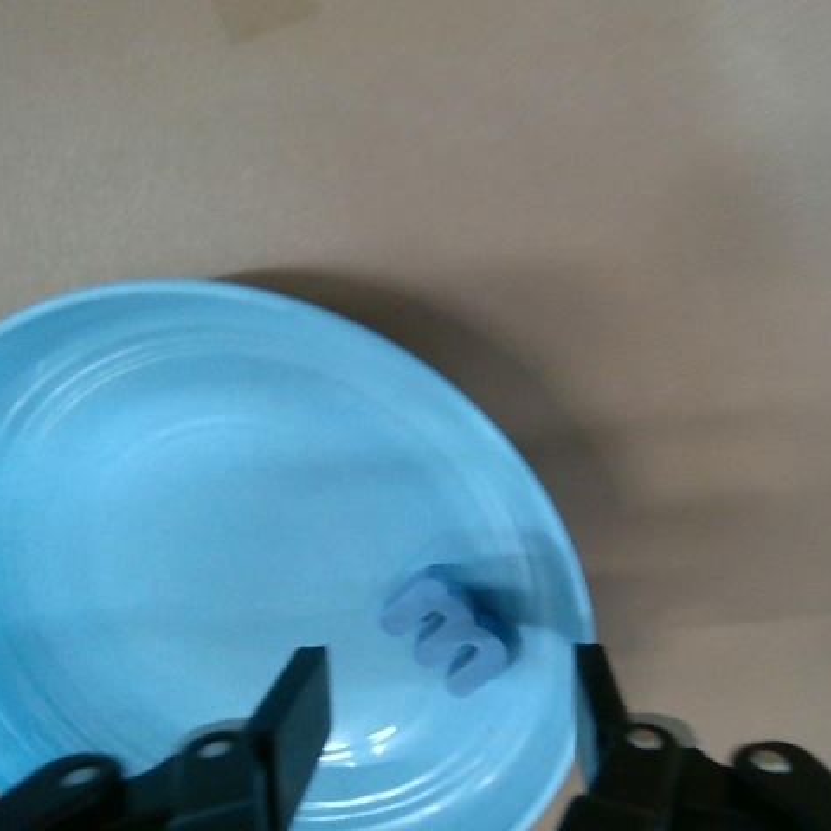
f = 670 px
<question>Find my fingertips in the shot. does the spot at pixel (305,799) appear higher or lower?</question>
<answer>Lower.</answer>
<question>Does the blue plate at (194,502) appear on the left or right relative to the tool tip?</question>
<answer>Left.</answer>
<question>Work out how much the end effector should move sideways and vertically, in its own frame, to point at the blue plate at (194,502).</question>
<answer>Left: 2.9 inches, up: 1.5 inches.</answer>
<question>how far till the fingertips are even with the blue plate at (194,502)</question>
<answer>About 1.1 inches.</answer>
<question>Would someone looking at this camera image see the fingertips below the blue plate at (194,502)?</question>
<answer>Yes.</answer>
